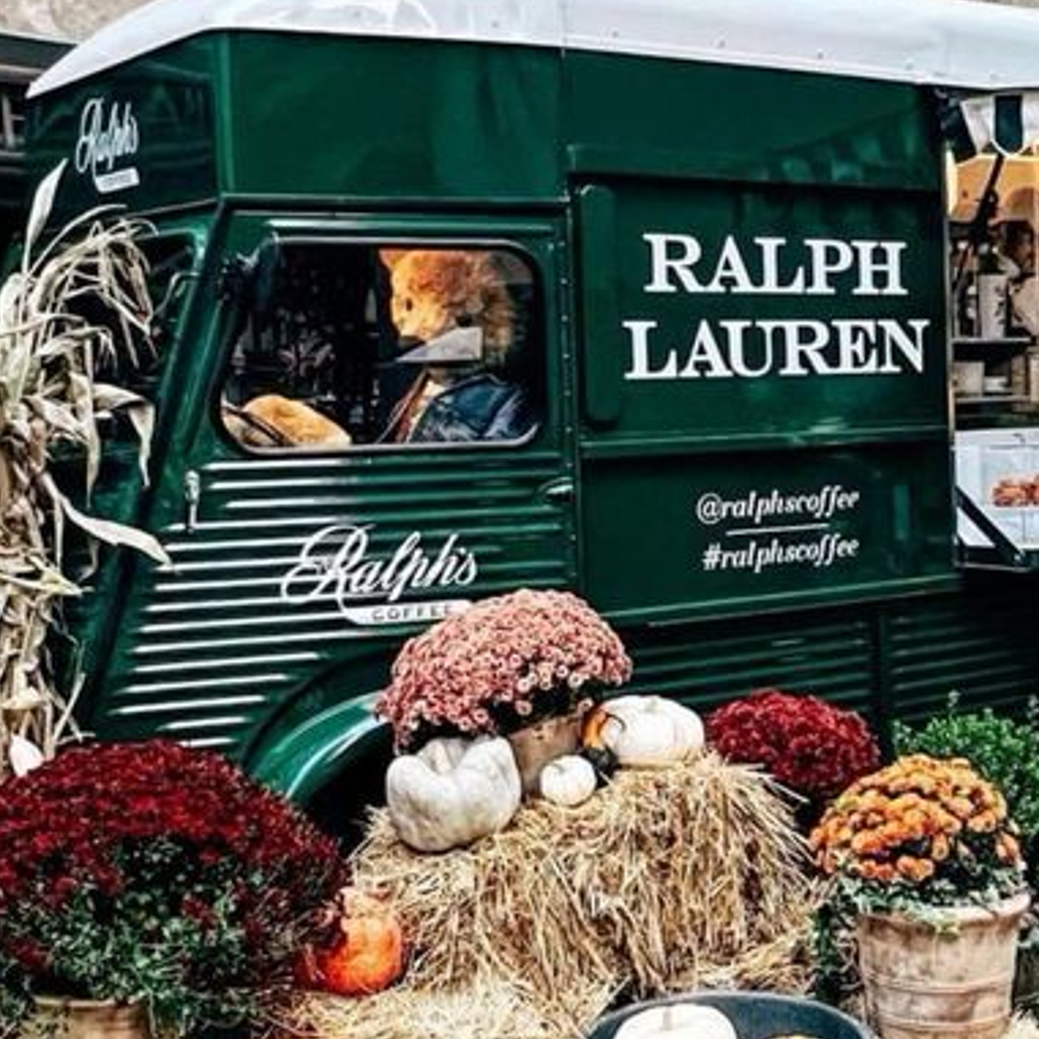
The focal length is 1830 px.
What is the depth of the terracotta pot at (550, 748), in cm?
512.9
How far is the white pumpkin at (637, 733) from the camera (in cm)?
530.9
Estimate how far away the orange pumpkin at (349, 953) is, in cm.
473.8
